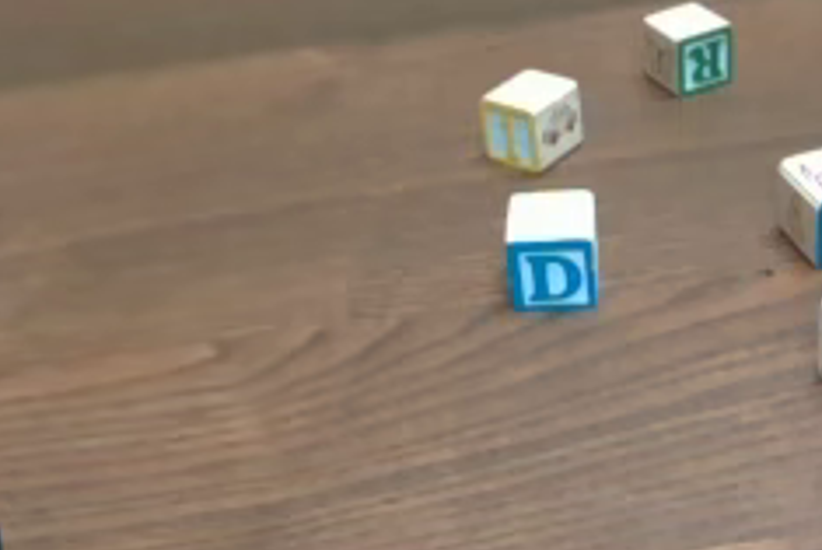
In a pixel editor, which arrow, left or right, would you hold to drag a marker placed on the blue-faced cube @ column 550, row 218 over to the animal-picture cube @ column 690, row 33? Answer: Right
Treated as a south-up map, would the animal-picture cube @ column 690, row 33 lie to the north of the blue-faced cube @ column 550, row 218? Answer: No
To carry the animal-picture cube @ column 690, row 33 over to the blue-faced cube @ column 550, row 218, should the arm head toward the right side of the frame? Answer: No
